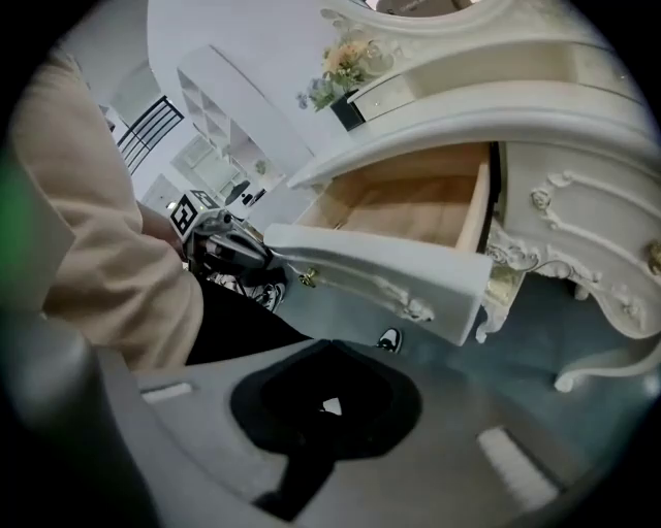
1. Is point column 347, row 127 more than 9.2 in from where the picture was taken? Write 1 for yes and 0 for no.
1
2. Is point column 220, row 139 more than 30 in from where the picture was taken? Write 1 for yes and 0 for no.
1
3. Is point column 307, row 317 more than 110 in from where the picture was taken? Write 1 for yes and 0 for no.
0
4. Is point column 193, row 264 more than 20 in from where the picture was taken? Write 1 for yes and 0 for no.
0
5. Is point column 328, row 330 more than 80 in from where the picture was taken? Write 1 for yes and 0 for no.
0
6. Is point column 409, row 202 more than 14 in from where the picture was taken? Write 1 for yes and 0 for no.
0
